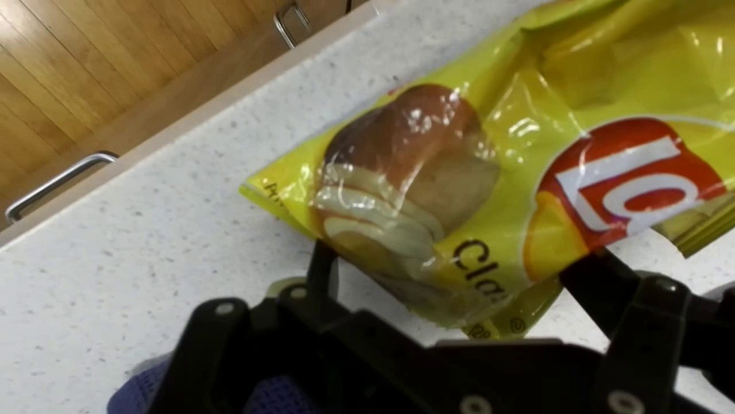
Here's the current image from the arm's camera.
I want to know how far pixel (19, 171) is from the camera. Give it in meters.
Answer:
Somewhere near 1.104 meters.
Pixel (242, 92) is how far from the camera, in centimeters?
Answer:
Close to 14.3 centimeters.
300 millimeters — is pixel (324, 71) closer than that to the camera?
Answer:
yes
